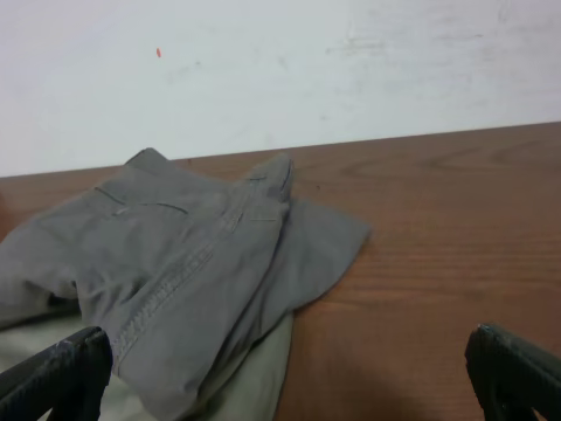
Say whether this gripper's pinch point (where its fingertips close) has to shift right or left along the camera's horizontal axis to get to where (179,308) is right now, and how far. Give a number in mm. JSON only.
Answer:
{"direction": "left", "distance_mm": 61}

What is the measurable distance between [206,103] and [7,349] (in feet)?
1.367

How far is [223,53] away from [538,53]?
1.496 ft

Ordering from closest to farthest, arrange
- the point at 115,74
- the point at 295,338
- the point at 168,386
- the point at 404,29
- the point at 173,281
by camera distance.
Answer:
the point at 168,386 < the point at 173,281 < the point at 295,338 < the point at 404,29 < the point at 115,74

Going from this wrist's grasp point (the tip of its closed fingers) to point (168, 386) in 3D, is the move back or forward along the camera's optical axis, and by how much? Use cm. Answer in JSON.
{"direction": "forward", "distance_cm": 10.2}

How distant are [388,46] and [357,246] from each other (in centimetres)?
32.5

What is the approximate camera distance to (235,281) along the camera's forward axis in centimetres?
25.2

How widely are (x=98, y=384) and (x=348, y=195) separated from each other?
409 millimetres

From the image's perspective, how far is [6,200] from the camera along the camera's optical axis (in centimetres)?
58.2

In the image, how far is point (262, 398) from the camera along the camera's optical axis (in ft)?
0.804

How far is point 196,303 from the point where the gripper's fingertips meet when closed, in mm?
145

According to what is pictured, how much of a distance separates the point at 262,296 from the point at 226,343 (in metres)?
0.048

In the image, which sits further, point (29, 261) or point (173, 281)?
point (29, 261)

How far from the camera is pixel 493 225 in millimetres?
390

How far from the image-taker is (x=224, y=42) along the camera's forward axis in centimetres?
54.0

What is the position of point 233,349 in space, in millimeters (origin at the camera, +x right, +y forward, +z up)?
(-29, 235, -86)

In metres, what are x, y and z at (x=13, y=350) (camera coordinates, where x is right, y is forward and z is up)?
(-0.196, 0.280, -0.103)

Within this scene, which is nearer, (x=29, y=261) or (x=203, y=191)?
(x=29, y=261)

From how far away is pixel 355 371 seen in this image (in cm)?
26.9

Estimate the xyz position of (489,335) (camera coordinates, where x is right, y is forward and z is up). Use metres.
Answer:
(0.048, 0.085, -0.029)

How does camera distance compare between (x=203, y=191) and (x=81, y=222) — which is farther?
(x=203, y=191)

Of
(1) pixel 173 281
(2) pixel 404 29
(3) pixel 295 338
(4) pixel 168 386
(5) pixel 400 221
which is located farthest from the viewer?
(2) pixel 404 29

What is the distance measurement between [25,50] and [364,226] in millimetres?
544

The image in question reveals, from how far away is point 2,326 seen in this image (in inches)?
11.46

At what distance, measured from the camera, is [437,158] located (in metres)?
0.534

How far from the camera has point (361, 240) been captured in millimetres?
381

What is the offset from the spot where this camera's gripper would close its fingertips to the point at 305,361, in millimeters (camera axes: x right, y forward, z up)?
(17, 185, -78)
